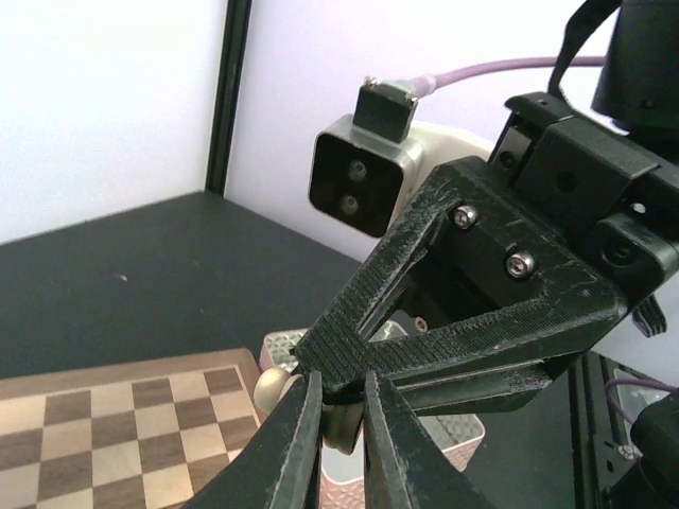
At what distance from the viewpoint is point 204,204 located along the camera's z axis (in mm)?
759

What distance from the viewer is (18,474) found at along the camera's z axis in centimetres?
27.2

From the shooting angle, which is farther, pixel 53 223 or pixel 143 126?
pixel 143 126

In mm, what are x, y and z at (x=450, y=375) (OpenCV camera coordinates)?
(26, 28, 99)

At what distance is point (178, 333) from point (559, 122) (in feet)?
1.416

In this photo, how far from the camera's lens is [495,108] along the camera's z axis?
60.5 centimetres

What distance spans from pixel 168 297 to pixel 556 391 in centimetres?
51.1

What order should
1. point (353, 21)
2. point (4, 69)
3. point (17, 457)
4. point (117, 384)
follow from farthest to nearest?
point (353, 21), point (4, 69), point (117, 384), point (17, 457)

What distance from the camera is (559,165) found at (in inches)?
4.55

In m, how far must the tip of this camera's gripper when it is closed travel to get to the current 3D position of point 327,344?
0.014

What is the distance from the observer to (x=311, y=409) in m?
0.075

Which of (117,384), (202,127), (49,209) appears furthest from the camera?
(202,127)

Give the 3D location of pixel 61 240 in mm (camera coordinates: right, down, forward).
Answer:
(-375, -23, 550)

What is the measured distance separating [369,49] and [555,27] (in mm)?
264

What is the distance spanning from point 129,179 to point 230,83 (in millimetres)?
253

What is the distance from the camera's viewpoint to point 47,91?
0.516 m

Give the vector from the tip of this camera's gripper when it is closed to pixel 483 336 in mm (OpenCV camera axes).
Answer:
(33, -14, 4)

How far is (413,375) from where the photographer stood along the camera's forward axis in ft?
0.309

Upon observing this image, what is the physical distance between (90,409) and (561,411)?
0.512 metres

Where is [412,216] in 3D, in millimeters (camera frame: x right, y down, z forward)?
(20, -12, 121)

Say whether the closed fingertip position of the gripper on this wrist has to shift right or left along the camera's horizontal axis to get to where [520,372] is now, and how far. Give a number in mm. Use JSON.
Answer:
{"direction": "right", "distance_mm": 54}

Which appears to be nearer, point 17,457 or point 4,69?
point 17,457

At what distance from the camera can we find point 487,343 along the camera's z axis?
0.322 feet

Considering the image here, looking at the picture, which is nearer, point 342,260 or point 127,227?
point 127,227

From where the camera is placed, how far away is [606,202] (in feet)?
0.354

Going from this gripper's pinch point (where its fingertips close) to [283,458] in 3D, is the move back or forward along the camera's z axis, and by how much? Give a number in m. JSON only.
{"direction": "back", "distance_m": 0.037}

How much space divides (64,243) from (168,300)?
0.589ft
